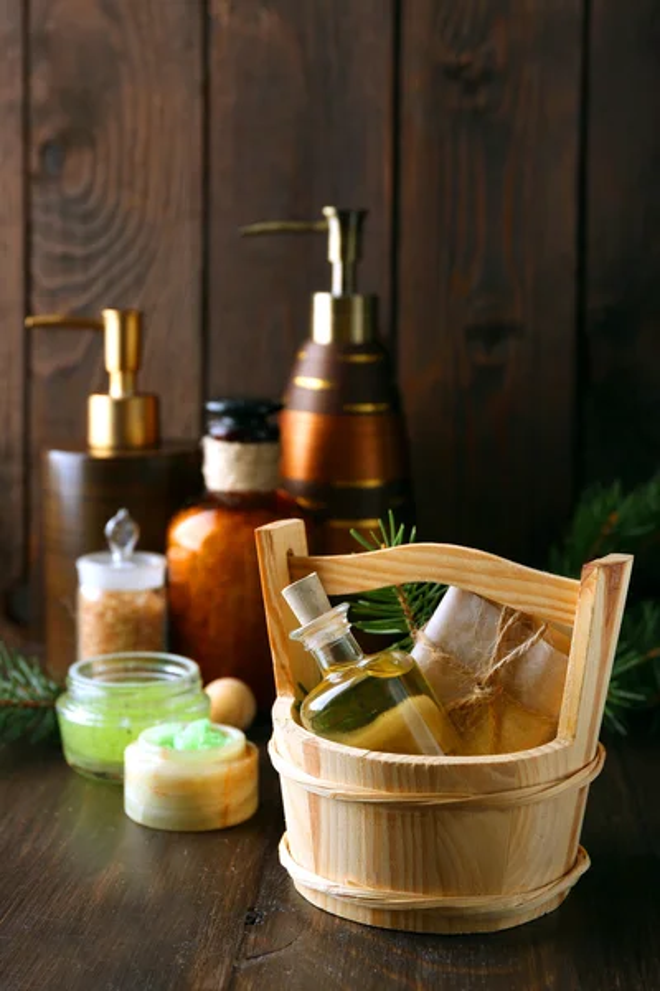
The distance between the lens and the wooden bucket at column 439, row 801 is 0.85 metres.
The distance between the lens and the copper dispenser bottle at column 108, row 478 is 1.17 metres.
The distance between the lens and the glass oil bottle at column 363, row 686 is 0.88 metres.
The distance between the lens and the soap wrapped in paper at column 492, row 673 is 0.92 metres.
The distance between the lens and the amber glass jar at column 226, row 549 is 1.14 metres.
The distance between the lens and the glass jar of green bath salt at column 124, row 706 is 1.05 metres.
